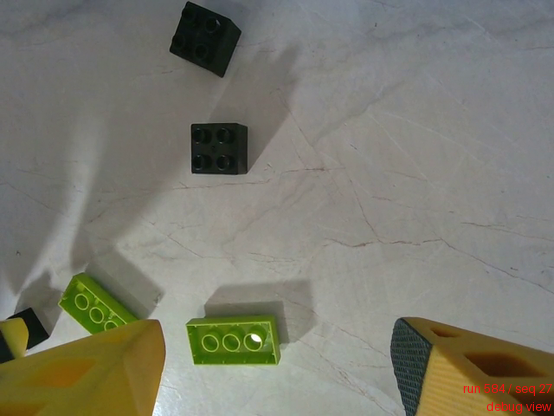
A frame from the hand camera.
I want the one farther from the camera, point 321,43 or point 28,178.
Point 28,178
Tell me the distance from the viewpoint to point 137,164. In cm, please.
24.8 centimeters
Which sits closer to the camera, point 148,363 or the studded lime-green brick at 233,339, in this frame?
Point 148,363
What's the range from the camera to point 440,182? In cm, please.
19.9 centimeters
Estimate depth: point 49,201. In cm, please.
27.4 centimeters
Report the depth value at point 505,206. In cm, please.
19.2 centimeters
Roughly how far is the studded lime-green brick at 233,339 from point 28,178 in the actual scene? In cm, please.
21.1 centimeters
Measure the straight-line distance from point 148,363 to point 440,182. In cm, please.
18.2 centimeters
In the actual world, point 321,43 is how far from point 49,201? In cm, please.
24.1 centimeters
